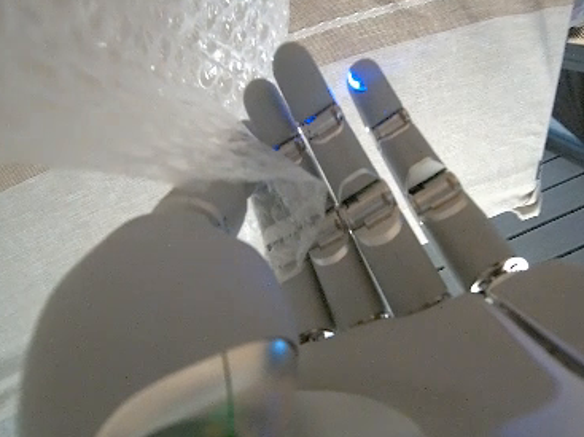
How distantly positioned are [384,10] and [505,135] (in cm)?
38.5

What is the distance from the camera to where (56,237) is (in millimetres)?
656

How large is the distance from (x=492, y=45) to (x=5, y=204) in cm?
89.8

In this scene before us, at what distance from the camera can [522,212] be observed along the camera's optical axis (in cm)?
88.1

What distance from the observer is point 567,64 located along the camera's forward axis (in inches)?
65.69

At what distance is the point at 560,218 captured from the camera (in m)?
1.621

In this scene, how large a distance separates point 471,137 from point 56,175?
79.2 centimetres

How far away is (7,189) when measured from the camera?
0.599m

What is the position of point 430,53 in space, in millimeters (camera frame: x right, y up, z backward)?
(251, 274, -641)

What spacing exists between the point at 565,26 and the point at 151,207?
846 millimetres

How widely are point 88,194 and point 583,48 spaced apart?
2014 millimetres

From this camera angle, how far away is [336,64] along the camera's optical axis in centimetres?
61.6

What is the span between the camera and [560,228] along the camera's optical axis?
5.194 ft

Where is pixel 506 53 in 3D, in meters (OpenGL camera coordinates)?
(0.411, 0.289, -0.673)

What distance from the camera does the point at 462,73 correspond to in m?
0.673

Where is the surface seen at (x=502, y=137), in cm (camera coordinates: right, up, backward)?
(45.8, 16.1, -76.2)

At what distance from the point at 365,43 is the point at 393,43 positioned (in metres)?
0.053

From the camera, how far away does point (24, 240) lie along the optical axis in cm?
64.6
